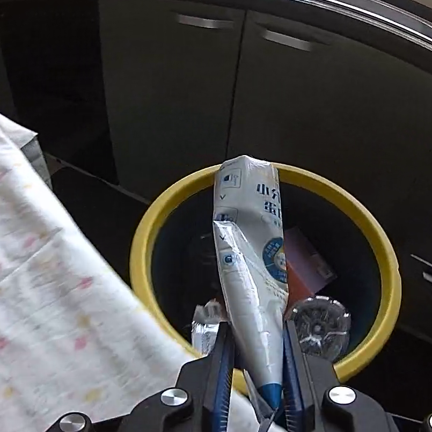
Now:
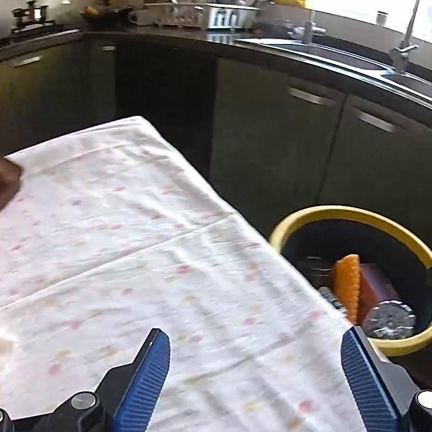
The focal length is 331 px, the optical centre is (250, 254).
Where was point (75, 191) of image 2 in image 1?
out of view
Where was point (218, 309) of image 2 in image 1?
[45, 406]
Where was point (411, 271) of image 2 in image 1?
[345, 235]
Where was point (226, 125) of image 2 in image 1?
[116, 70]
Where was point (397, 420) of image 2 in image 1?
on the gripper
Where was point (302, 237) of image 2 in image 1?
[187, 215]
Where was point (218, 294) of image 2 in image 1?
[42, 380]
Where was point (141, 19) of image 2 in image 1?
out of view
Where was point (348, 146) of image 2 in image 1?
[255, 72]
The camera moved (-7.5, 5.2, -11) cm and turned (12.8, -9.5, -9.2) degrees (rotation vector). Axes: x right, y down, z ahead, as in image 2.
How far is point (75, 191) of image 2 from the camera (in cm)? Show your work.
Match in image 1: out of view, so can't triangulate
Estimated depth ≈ 32.7 cm
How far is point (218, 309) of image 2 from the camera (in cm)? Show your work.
Match in image 1: (45, 406)
Lens distortion: too large to triangulate
Estimated depth ≈ 24.3 cm
